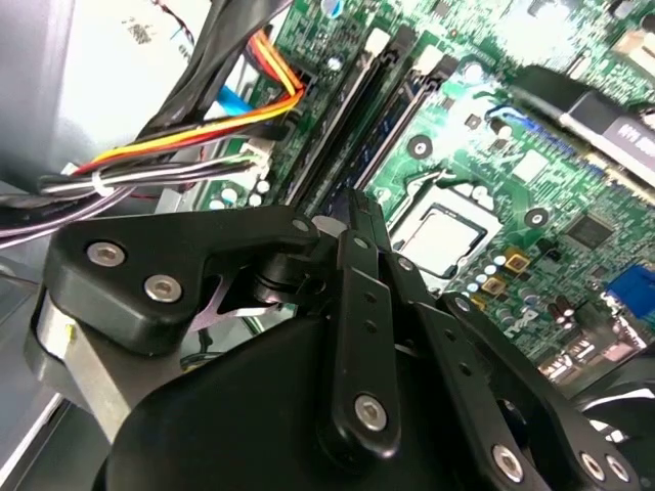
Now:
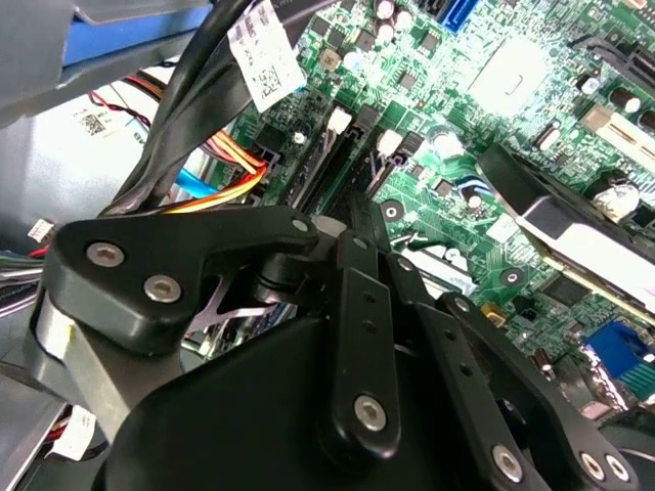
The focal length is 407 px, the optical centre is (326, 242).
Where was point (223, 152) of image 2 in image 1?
[266, 65]
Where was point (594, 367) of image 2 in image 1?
[614, 315]
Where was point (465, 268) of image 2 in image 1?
[491, 207]
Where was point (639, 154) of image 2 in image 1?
out of view
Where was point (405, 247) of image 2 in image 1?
[433, 184]
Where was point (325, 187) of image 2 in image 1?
[356, 122]
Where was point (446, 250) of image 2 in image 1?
[473, 188]
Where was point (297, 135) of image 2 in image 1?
[332, 62]
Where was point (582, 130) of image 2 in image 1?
[613, 59]
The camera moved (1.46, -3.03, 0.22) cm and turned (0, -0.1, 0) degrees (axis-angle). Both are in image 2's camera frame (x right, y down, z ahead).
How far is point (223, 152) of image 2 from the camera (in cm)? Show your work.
Match in image 1: (266, 65)
Lens distortion: small
Without the rotation = (266, 65) rotated by (0, 0.1, 0) degrees = (267, 65)
Parallax in y = 65 - 152 = -87 px
Pixels from centre = 65 - 242 = -177 px
Depth = (focal length * move down - pixels from centre * move ahead) / parallax = (407 * (-3.03) - (-177) * 0.22) / (-87) = (-1233.21 - (-38.94)) / (-87) = -1194.27 / (-87) = 13.7 cm
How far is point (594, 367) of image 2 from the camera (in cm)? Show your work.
Match in image 1: (614, 315)
Lens distortion: small
Without the rotation = (614, 315) rotated by (0, 0.1, 0) degrees = (615, 315)
Parallax in y = 315 - 367 = -52 px
Pixels from centre = 315 - 242 = 73 px
Depth = (focal length * move down - pixels from centre * move ahead) / parallax = (407 * (-3.03) - 73 * 0.22) / (-52) = (-1233.21 - 16.06) / (-52) = -1249.27 / (-52) = 24.0 cm
